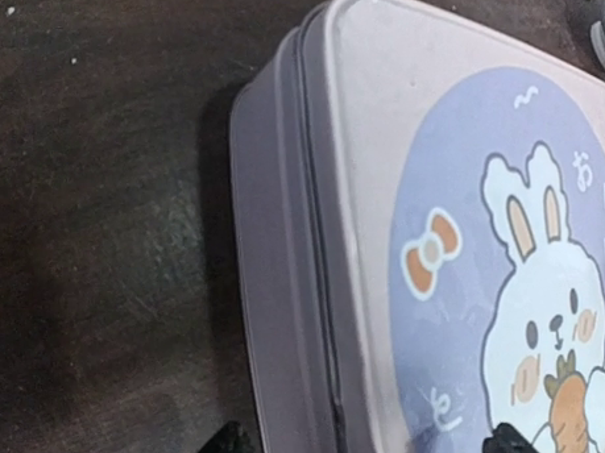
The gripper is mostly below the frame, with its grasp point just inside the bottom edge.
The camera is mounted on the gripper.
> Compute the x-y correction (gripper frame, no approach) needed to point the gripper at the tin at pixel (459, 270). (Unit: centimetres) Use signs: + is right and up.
[2.3, 2.8]
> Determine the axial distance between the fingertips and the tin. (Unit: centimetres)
3.4
